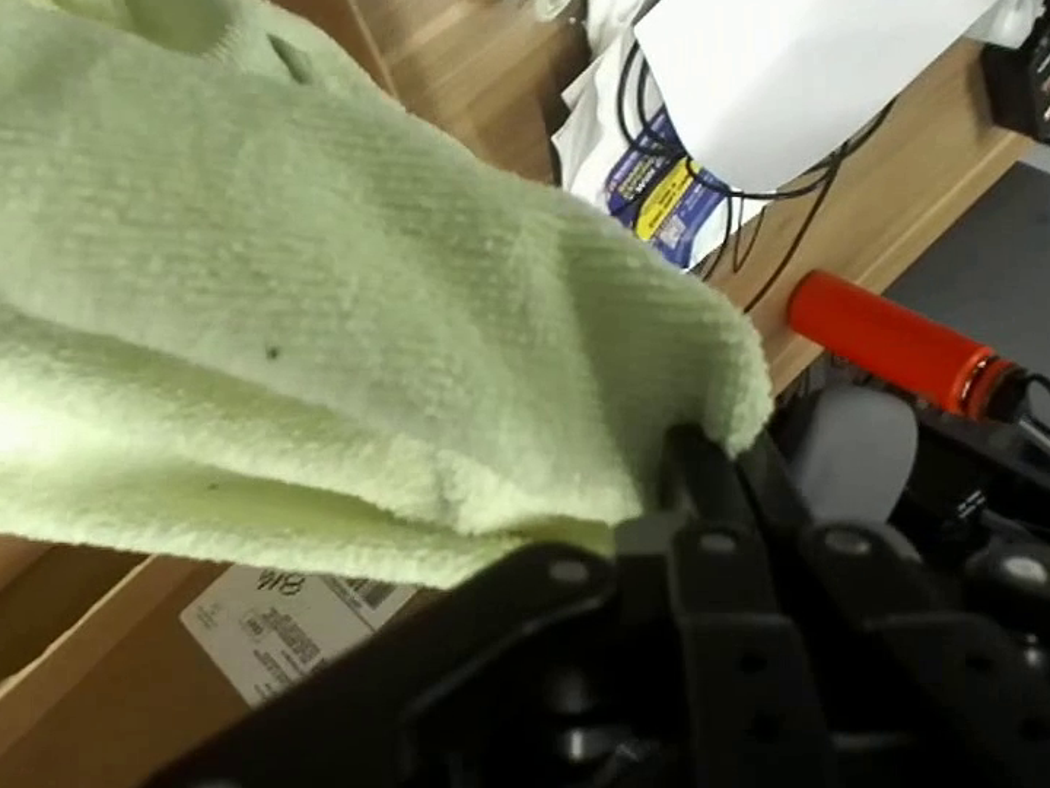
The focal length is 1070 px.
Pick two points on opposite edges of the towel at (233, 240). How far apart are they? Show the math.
Physical size ≈ 9.3 cm
Opposite edges: (71, 542), (338, 46)
Size in the image = √((338 - 71)² + (542 - 46)²) = 563 px
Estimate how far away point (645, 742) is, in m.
0.125
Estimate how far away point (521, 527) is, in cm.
17.1
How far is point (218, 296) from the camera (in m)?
0.156
